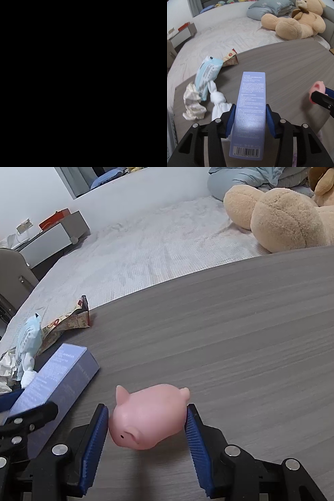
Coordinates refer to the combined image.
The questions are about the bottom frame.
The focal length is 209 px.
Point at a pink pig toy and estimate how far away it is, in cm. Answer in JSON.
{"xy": [150, 422], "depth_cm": 10.6}
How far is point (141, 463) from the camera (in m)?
0.14
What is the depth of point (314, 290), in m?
0.17
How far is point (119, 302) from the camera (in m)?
0.31
